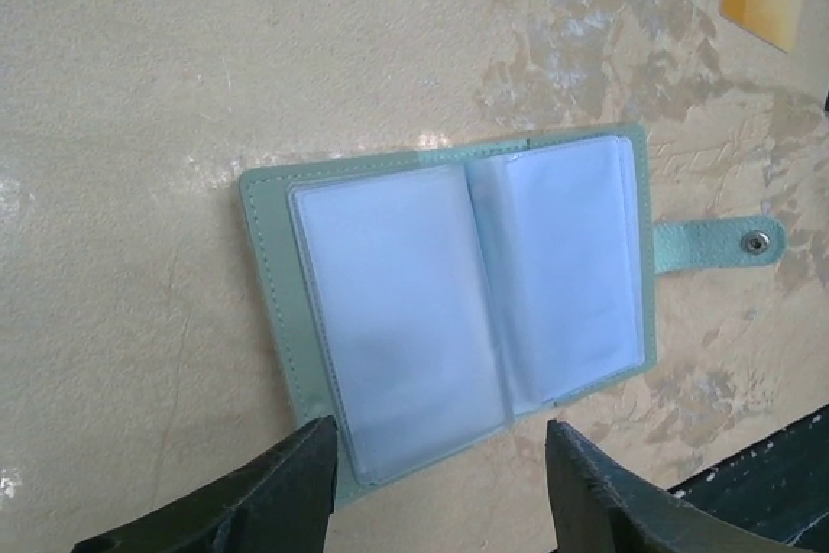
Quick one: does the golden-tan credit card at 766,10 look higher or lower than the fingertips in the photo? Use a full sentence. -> In the photo, the golden-tan credit card at 766,10 appears higher than the fingertips.
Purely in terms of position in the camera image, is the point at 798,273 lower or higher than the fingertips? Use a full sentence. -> The point at 798,273 is higher in the camera image.
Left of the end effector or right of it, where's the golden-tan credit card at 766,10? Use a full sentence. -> With respect to the fingers, the golden-tan credit card at 766,10 is located on the right.
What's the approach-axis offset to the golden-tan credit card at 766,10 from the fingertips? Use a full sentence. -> Along the tool axis, the golden-tan credit card at 766,10 sits beyond the tool tip by 20.4 cm.
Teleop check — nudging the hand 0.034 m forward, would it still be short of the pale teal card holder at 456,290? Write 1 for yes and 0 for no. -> 1
